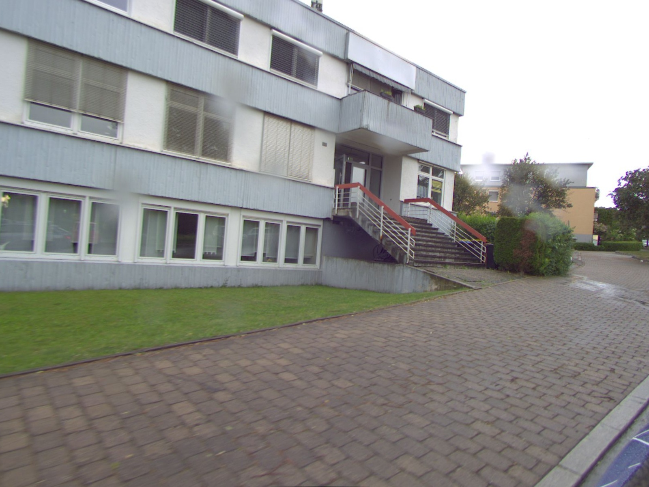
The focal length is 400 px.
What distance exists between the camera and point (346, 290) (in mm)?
11879

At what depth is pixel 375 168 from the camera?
19.3 m

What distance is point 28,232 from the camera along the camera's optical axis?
9841 millimetres

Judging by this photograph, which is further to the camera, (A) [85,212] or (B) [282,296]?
(A) [85,212]

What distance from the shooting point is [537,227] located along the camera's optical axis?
13.6 metres

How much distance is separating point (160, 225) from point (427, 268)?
794cm

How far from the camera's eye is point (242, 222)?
43.3 ft

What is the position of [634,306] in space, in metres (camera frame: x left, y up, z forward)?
(-6.67, -1.30, 8.72)

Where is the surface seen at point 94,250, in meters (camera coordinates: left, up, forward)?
(6.12, -0.17, 10.68)

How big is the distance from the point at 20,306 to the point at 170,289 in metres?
4.03

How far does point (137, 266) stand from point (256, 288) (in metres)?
3.38

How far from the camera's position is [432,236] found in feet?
49.3

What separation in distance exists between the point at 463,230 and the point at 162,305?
45.9ft

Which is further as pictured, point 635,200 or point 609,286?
point 635,200

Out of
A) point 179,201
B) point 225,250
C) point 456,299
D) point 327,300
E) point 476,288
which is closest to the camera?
point 456,299

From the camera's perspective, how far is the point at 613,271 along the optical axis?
17755 millimetres

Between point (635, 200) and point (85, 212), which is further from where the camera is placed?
point (635, 200)

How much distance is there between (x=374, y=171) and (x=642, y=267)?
14.4 meters

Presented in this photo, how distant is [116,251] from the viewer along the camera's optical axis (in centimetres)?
1091

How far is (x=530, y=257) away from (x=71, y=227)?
13.9 m

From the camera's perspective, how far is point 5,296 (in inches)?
325

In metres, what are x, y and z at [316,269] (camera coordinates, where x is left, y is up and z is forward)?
(0.29, -0.93, 15.04)

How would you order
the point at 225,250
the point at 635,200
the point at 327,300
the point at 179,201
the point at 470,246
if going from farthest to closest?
the point at 635,200 > the point at 470,246 > the point at 225,250 > the point at 179,201 > the point at 327,300
